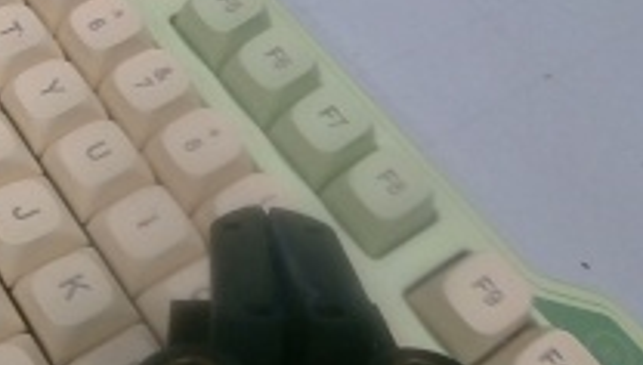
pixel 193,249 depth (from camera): 126 mm
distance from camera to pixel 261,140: 148 mm
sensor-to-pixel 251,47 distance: 152 mm
